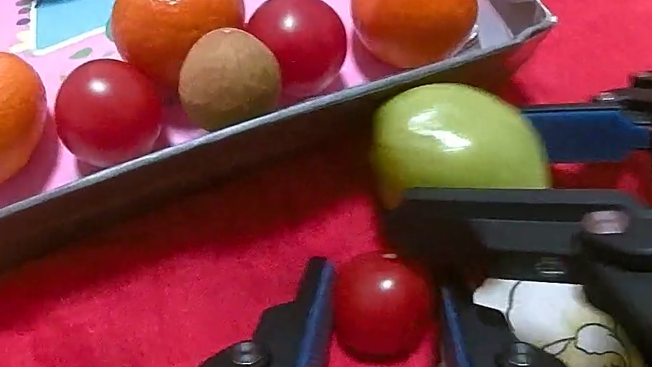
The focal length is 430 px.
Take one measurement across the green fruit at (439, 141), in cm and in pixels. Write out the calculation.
Physical size ≈ 4.4 cm
Edge pixels: (372, 150), (535, 130)
Size in the image = √((535 − 372)² + (150 − 130)²) = 164 px
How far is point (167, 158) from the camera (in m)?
0.08
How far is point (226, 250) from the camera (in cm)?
11.0
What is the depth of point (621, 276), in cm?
6.3
